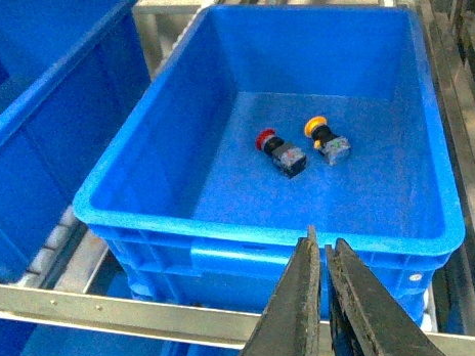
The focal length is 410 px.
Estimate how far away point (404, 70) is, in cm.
61.4
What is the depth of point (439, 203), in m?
0.330
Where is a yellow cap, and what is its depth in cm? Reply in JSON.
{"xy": [318, 120], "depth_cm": 63.1}
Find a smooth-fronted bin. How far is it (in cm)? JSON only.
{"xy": [192, 209], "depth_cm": 54.9}
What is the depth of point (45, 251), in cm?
51.4
